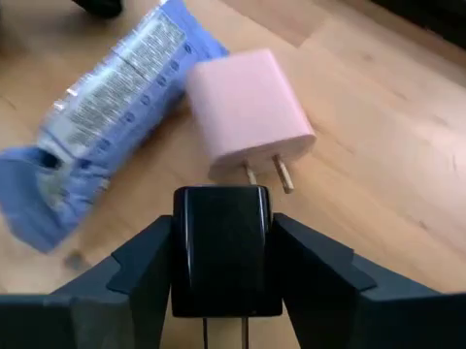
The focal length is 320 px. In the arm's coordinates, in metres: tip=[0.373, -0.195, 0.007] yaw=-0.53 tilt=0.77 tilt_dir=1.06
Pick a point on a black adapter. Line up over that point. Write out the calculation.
Black adapter: pixel (222, 233)
Where the gripper would land: (226, 228)
Error right in the image ≈ -0.002 m
Error up in the image ≈ -0.006 m
Image right, in the arm's axes = (cos(yaw), sin(yaw)) = (cos(-0.53), sin(-0.53)) = (0.863, -0.506)
Image up, in the arm's axes = (-sin(yaw), cos(yaw)) = (0.506, 0.863)
Move = error right * image right + error up * image up = -0.002 * (0.863, -0.506) + (-0.006) * (0.506, 0.863) = (-0.005, -0.004) m
Target = tip + move = (0.373, -0.195) + (-0.005, -0.004) = (0.368, -0.199) m
Length of the move = sqrt((-0.005)^2 + (-0.004)^2) = 0.006 m
Lined up already (within 0.02 m)? 0.006 < 0.02, so yes
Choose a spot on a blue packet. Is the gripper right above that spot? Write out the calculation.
Blue packet: pixel (102, 107)
Where the gripper would land: (226, 228)
Error right in the image ≈ -0.046 m
Error up in the image ≈ 0.044 m
Image right, in the arm's axes = (cos(yaw), sin(yaw)) = (cos(-0.53), sin(-0.53)) = (0.863, -0.506)
Image up, in the arm's axes = (-sin(yaw), cos(yaw)) = (0.506, 0.863)
Move = error right * image right + error up * image up = -0.046 * (0.863, -0.506) + 0.044 * (0.506, 0.863) = (-0.017, 0.061) m
Target = tip + move = (0.373, -0.195) + (-0.017, 0.061) = (0.356, -0.134) m
Length of the move = sqrt((-0.017)^2 + 0.061^2) = 0.063 m
Lined up (within 0.02 m)? 0.063 >= 0.02, so no
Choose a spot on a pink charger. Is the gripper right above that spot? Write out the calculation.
Pink charger: pixel (250, 111)
Where the gripper would land: (226, 228)
Error right in the image ≈ 0.011 m
Error up in the image ≈ 0.041 m
Image right, in the arm's axes = (cos(yaw), sin(yaw)) = (cos(-0.53), sin(-0.53)) = (0.863, -0.506)
Image up, in the arm's axes = (-sin(yaw), cos(yaw)) = (0.506, 0.863)
Move = error right * image right + error up * image up = 0.011 * (0.863, -0.506) + 0.041 * (0.506, 0.863) = (0.030, 0.030) m
Target = tip + move = (0.373, -0.195) + (0.030, 0.030) = (0.403, -0.165) m
Length of the move = sqrt(0.030^2 + 0.030^2) = 0.042 m
Lined up (within 0.02 m)? 0.042 >= 0.02, so no
